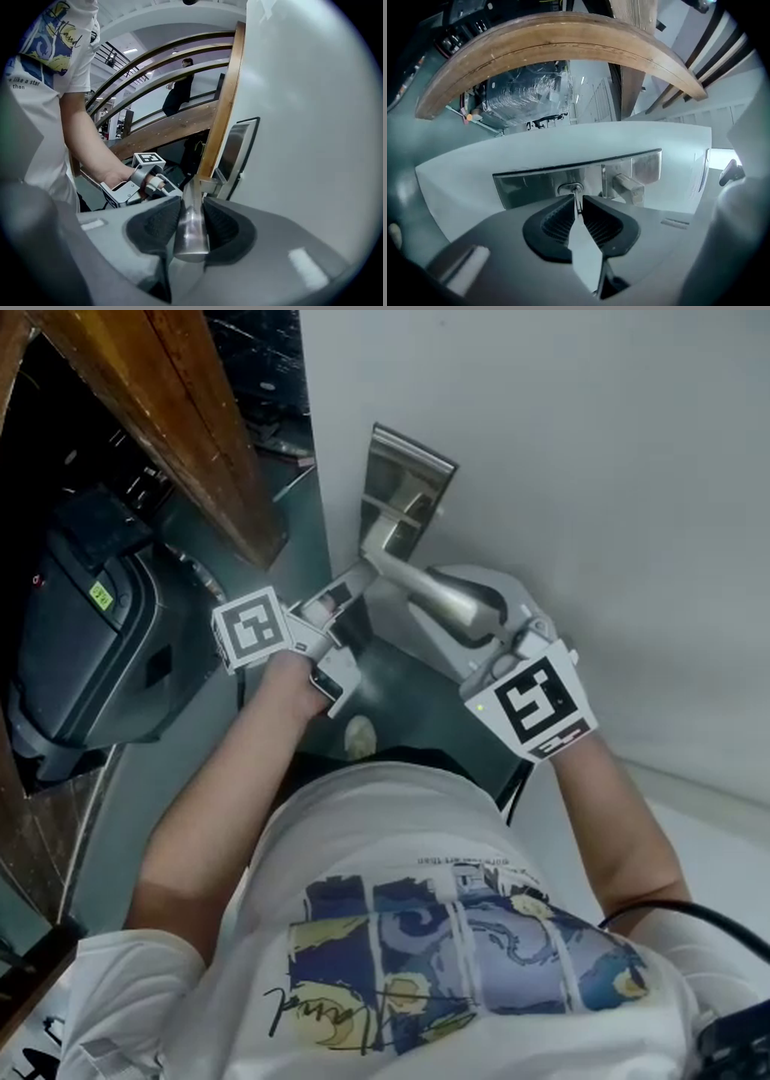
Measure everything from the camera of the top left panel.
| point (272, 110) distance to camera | 0.075m |
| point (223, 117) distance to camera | 0.494m |
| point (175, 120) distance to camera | 0.672m |
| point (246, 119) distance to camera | 0.133m |
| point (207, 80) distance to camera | 1.696m |
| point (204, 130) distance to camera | 0.671m |
